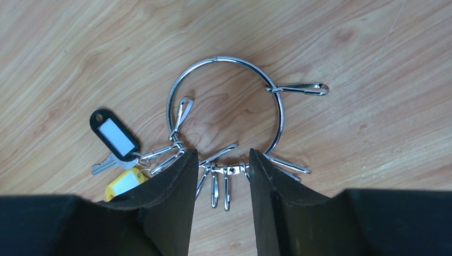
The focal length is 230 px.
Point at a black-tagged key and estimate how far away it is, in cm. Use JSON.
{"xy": [118, 138], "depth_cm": 18.1}
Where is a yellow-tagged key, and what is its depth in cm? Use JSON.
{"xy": [130, 178], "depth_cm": 19.3}
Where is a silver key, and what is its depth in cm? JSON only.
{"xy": [112, 162], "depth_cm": 19.4}
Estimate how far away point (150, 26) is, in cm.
15.3
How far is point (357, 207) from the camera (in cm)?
3.3
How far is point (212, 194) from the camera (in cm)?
18.3
